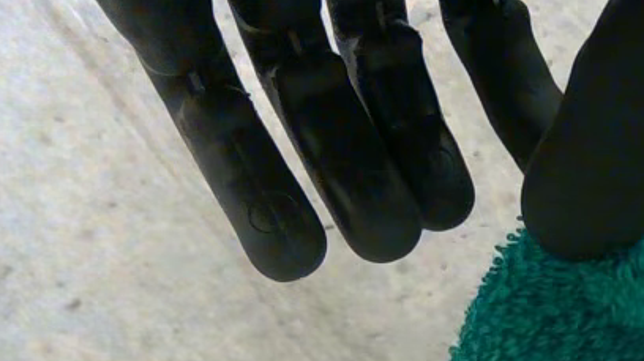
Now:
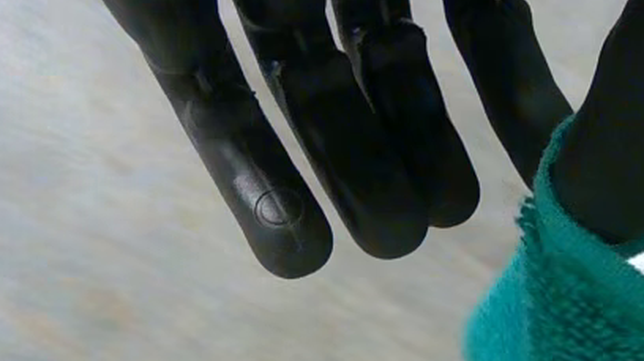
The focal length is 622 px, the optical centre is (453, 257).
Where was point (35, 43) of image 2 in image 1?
[42, 146]
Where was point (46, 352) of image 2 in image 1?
out of view
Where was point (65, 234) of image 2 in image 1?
out of view
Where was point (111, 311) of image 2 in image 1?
out of view
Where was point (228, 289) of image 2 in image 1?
out of view
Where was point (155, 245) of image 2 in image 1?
out of view
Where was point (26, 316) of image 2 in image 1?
out of view
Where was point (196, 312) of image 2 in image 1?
out of view
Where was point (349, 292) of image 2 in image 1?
out of view
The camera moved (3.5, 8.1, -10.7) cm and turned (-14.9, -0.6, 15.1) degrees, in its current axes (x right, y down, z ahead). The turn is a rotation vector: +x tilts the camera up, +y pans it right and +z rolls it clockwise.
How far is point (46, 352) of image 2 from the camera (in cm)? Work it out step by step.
Match in image 1: out of view, so can't triangulate
Depth ~ 59.3 cm
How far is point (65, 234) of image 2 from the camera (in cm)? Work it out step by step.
Match in image 1: out of view, so can't triangulate
Depth ~ 60.7 cm
